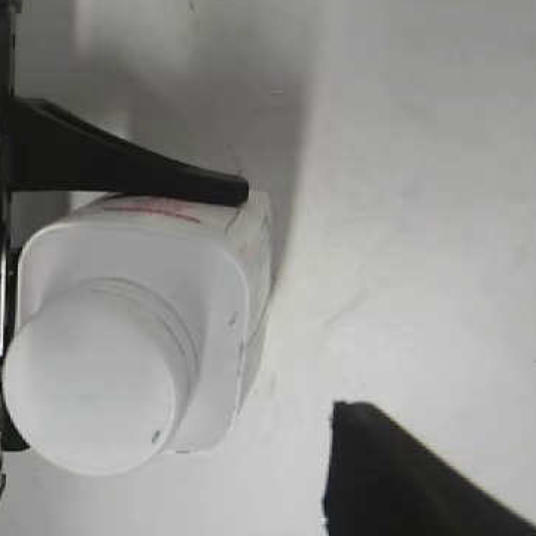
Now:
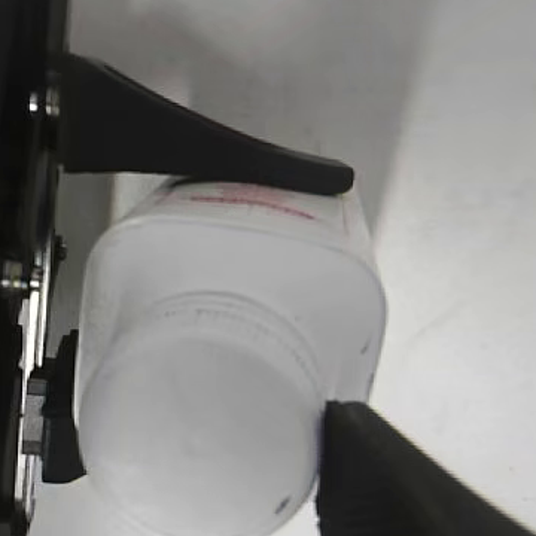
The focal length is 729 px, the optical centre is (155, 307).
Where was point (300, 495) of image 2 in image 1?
[170, 428]
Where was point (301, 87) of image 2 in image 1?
[219, 113]
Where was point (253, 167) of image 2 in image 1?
[163, 181]
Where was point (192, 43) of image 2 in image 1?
[129, 80]
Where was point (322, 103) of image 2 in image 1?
[237, 126]
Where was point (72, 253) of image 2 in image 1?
hidden
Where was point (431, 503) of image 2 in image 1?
on the gripper
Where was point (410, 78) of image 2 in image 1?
[307, 102]
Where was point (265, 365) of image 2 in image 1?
[136, 329]
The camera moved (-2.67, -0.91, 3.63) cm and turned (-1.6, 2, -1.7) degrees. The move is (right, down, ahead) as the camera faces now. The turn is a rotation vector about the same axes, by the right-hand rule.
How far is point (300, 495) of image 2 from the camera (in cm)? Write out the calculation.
In image 1: (170, 428)
Lens distortion: small
Corrected for the turn = (170, 428) rotated by (1.6, -2, 1.7) degrees = (141, 407)
Disparity in x = 141 - 300 = -159 px
Pixels from centre = 141 - 155 = -14 px
Depth = (focal length · move right - pixels from centre · move ahead) / disparity = (729 · (-2.67) - (-14) · 3.63) / (-159) = (-1946.43 - (-50.82)) / (-159) = -1895.61 / (-159) = 11.9 cm
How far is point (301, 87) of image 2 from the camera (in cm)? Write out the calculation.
In image 1: (219, 113)
Lens distortion: small
Corrected for the turn = (219, 113) rotated by (1.6, -2, 1.7) degrees = (200, 93)
Disparity in x = 200 - 301 = -101 px
Pixels from centre = 200 - 155 = 45 px
Depth = (focal length · move right - pixels from centre · move ahead) / disparity = (729 · (-2.67) - 45 · 3.63) / (-101) = (-1946.43 - 163.35) / (-101) = -2109.78 / (-101) = 20.9 cm
